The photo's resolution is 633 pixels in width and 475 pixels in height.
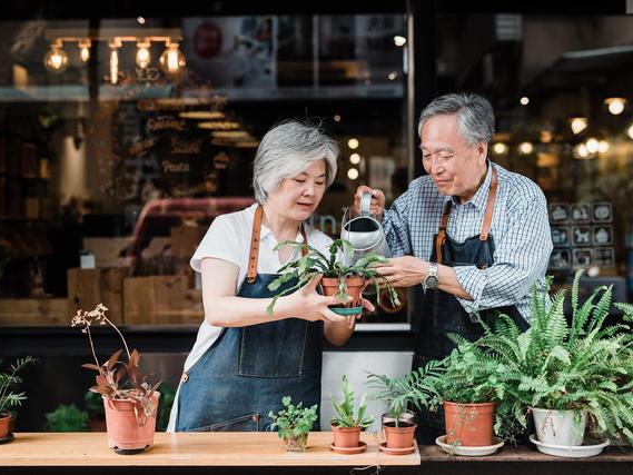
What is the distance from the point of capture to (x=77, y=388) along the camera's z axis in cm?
530

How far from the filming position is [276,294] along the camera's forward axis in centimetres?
271

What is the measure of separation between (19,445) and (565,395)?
1491mm

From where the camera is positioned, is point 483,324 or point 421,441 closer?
point 483,324

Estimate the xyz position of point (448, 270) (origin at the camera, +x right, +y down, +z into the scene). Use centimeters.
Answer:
(41, 10, 269)

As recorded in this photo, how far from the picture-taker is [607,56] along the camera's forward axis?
31.3 feet

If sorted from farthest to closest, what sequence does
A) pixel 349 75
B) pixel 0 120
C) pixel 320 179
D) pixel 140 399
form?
pixel 349 75, pixel 0 120, pixel 320 179, pixel 140 399

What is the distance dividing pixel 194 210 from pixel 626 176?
16.5 feet

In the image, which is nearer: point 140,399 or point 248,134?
point 140,399

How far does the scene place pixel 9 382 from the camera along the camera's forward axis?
252 cm

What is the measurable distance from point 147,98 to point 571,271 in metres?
3.89

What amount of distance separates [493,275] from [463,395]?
491 millimetres

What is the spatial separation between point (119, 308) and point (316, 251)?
4317mm

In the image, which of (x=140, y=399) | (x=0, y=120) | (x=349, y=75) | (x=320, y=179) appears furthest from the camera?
(x=349, y=75)

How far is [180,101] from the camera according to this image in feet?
25.2

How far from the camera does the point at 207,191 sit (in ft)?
25.0

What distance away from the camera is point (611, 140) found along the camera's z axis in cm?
953

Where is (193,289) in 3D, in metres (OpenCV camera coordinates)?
(-0.91, 0.39, 6.46)

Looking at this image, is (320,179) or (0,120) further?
(0,120)

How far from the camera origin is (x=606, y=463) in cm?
228

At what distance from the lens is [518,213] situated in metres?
2.80

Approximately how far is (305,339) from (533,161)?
21.6 feet

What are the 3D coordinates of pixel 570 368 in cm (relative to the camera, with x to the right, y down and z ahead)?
(67, 34, 228)
